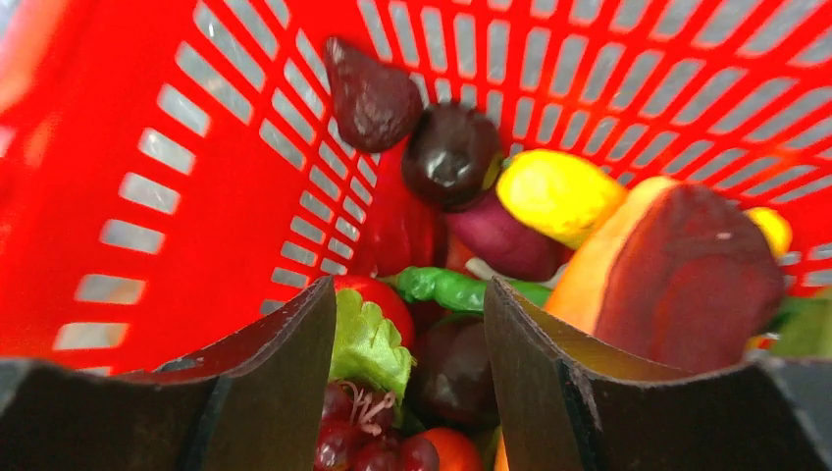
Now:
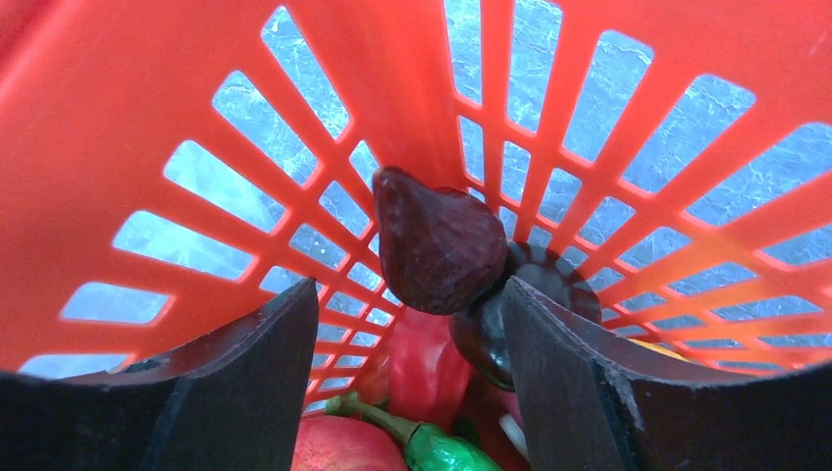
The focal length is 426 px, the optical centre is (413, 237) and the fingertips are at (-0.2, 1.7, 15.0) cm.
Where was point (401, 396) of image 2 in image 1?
[386, 260]
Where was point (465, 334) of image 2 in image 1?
[413, 177]
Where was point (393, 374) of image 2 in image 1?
[375, 243]
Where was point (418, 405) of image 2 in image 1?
[399, 261]
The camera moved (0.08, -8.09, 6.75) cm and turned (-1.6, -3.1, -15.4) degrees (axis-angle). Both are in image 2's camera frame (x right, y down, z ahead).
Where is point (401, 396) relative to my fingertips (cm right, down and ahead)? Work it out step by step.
In image 1: (386, 260)
Lens distortion: small
Corrected for the turn = (386, 260) rotated by (1.6, 3.1, 15.4) degrees = (405, 243)
Shift in y = 243 - 396 = -153 px
Pixels from centre = 243 - 237 = 6 px
Depth = (focal length * move down - pixels from centre * move ahead) / shift = (426 * (-8.09) - 6 * 6.75) / (-153) = (-3446.34 - 40.5) / (-153) = -3486.84 / (-153) = 22.8 cm
Right of the camera = (x - centre x) * depth / focal length = (401 - 413) * 22.8 / 426 = -0.6 cm
Down from the camera = (y - centre y) * depth / focal length = (396 - 237) * 22.8 / 426 = 8.5 cm
Offset = (right, down, depth) - fingertips = (-0.6, 8.5, 22.8) - (-0.2, 1.7, 15.0) = (-0.4, 6.8, 7.8) cm
Would closing now pinch that exact spot? no
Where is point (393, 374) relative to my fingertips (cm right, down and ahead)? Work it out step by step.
In image 1: (375, 243)
Lens distortion: small
Corrected for the turn = (375, 243) rotated by (1.6, 3.1, 15.4) degrees = (399, 224)
Shift in y = 224 - 374 = -150 px
Pixels from centre = 224 - 237 = -13 px
Depth = (focal length * move down - pixels from centre * move ahead) / shift = (426 * (-8.09) - (-13) * 6.75) / (-150) = (-3446.34 - (-87.75)) / (-150) = -3358.59 / (-150) = 22.4 cm
Right of the camera = (x - centre x) * depth / focal length = (393 - 413) * 22.4 / 426 = -1.1 cm
Down from the camera = (y - centre y) * depth / focal length = (374 - 237) * 22.4 / 426 = 7.2 cm
Offset = (right, down, depth) - fingertips = (-1.1, 7.2, 22.4) - (-0.2, 1.7, 15.0) = (-0.9, 5.5, 7.4) cm
Would closing now pinch that exact spot? no
